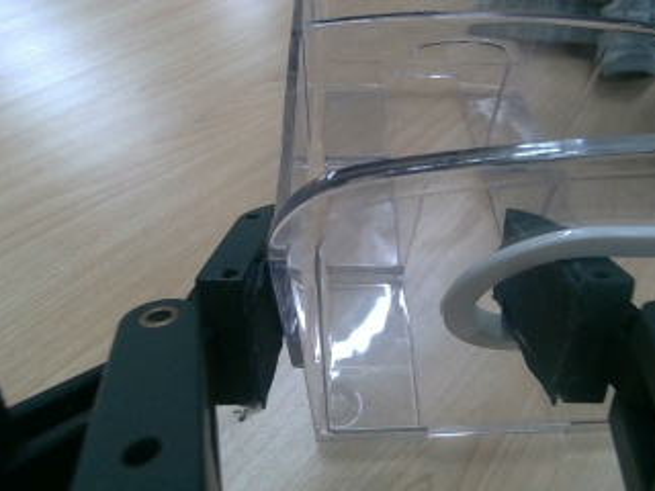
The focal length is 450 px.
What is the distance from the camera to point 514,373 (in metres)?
0.19

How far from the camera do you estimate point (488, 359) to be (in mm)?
193

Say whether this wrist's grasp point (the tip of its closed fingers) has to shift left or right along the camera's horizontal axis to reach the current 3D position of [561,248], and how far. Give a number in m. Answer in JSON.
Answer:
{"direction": "right", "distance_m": 0.024}

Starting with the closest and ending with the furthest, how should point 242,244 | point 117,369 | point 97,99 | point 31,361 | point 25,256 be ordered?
point 117,369 → point 242,244 → point 31,361 → point 25,256 → point 97,99

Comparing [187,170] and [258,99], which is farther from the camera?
[258,99]

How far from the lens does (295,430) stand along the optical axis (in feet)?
0.58

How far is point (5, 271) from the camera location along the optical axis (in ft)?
0.74

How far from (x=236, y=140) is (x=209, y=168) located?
0.092ft

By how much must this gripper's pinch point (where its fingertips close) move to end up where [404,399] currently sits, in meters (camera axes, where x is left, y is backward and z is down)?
(-0.012, -0.073, 0.062)

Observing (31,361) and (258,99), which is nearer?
(31,361)

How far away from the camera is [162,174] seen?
0.26 meters

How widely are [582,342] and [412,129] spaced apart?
23.1 centimetres

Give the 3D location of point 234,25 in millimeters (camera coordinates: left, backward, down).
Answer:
(75, -368, -179)

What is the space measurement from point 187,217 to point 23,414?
181 mm

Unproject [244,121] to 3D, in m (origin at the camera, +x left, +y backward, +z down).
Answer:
(0.053, -0.292, -0.080)

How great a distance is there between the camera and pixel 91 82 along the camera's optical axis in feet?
1.04

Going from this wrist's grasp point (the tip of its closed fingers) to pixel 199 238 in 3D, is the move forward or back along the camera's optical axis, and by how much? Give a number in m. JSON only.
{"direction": "forward", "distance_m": 0.125}

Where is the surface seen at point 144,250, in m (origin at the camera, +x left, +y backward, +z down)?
(0.091, -0.231, 0.003)

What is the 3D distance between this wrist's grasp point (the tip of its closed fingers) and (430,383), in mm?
99

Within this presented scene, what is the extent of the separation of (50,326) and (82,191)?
83mm

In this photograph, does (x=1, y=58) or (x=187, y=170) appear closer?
(x=187, y=170)

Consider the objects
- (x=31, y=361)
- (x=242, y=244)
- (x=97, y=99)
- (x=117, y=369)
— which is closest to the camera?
(x=117, y=369)

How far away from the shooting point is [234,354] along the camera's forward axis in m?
0.08

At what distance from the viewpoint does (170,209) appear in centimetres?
24.8

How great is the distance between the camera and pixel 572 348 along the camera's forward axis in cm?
7.7

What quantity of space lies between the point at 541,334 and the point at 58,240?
9.22 inches

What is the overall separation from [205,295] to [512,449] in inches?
5.89
